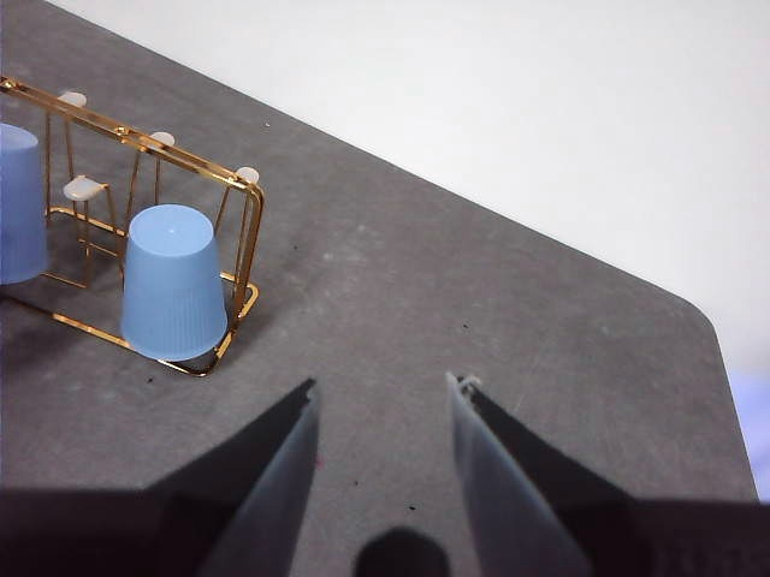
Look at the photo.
<question>What's the distance between the gripper's fingertips and the blue cup located at column 175, row 317? Reply in plain English.</question>
<answer>The gap from the gripper tips to the blue cup located at column 175, row 317 is around 0.320m.</answer>
